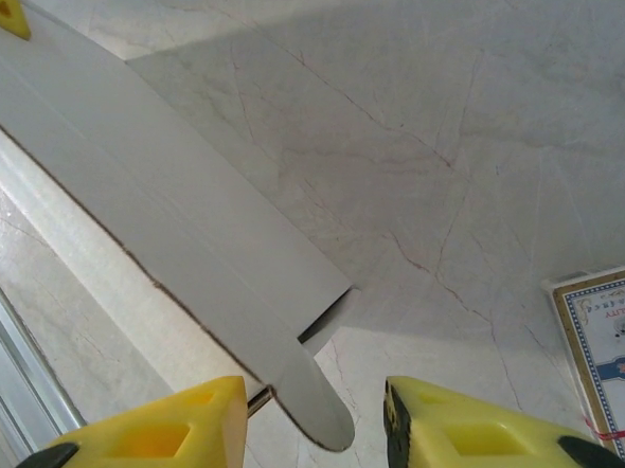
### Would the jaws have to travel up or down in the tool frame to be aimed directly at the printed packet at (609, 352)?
down

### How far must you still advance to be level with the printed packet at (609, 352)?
74 millimetres

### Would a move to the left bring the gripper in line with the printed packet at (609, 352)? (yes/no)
no

